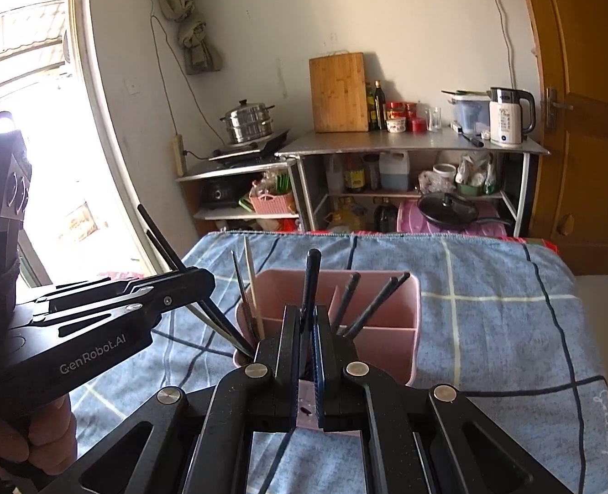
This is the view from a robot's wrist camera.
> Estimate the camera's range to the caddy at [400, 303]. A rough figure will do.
Maybe 23 cm.
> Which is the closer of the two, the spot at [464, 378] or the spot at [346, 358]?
The spot at [346, 358].
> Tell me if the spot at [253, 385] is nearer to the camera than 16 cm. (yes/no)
yes
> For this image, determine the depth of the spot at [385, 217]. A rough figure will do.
Maybe 156 cm.
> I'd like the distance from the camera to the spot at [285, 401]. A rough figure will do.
Looks like 7 cm.
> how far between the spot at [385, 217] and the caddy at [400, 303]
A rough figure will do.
140 cm or so.
